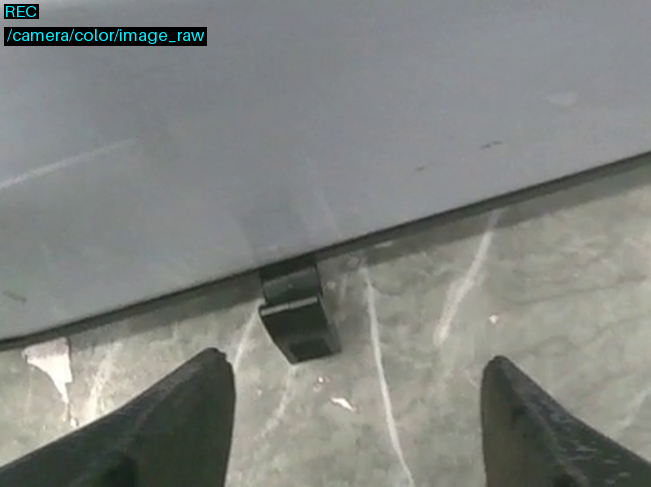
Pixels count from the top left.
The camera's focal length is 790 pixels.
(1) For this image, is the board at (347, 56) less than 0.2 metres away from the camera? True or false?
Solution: True.
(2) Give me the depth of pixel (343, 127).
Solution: 0.126 metres.
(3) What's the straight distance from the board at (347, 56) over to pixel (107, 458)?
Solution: 0.061 metres.
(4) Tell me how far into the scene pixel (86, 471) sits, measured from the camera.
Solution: 0.090 metres.
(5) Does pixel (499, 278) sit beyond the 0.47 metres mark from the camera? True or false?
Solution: False.
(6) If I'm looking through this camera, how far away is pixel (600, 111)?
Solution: 0.146 metres.
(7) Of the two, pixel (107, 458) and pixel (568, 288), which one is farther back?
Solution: Pixel (568, 288).
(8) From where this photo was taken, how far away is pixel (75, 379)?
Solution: 0.199 metres.
